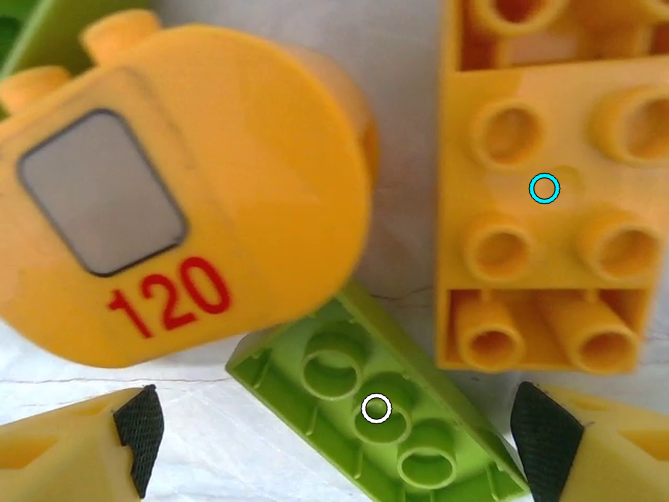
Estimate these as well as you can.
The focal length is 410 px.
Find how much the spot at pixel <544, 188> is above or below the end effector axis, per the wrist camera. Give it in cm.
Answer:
Up by 5.6 cm
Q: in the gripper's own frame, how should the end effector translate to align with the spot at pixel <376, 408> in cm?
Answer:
Right by 0.9 cm, down by 0.0 cm
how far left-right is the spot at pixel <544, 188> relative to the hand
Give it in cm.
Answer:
Right by 2.8 cm
